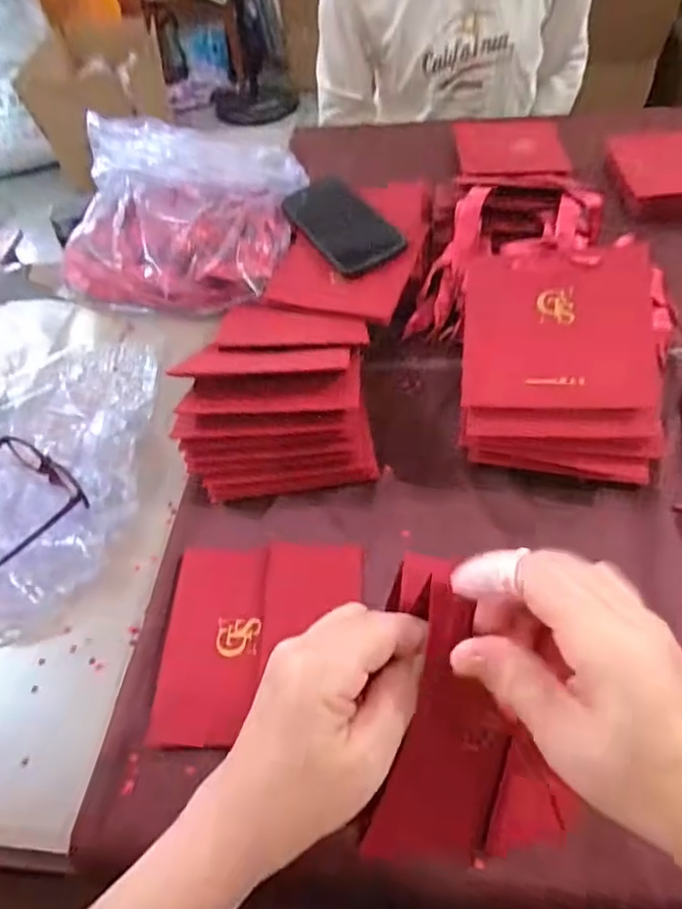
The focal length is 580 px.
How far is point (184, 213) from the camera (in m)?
0.628
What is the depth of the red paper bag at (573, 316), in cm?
46.0
